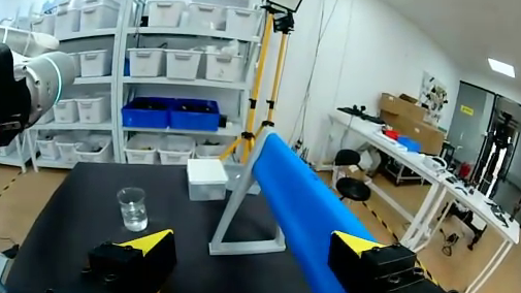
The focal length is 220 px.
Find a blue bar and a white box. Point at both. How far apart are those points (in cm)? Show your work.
Blue bar: pixel (293, 210), depth ~ 21.4 cm
White box: pixel (206, 180), depth ~ 56.0 cm
Offset across the image ~ 16.4 cm
Depth offset = 56.0 - 21.4 = 34.6 cm
Total distance = sqrt(offset across the image**2 + depth offset**2) = sqrt(16.4**2 + 34.6**2) = 38.3 cm
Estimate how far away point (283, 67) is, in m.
2.29
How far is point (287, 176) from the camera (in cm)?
24.6
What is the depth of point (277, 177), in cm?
26.7
